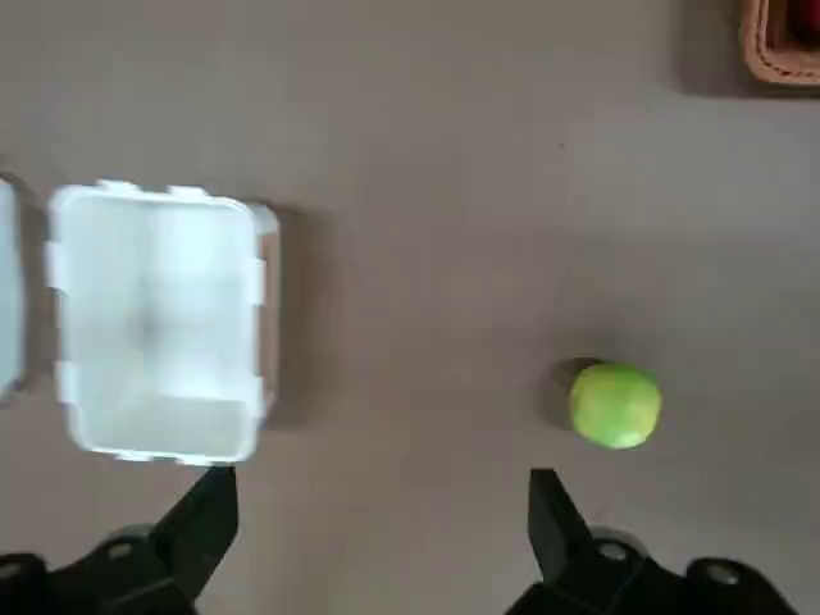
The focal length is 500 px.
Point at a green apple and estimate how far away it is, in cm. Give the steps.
Location: (615, 405)
Edges: (568, 403), (661, 403)
Size in the image = 661 − 568 = 93 px
Actual size ≈ 8.3 cm
Distance = focal length × actual size / size in the image = 500 × 8.3 / 93 = 44.6 cm
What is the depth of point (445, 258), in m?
0.488
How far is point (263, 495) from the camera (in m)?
0.545
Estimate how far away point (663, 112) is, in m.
0.459
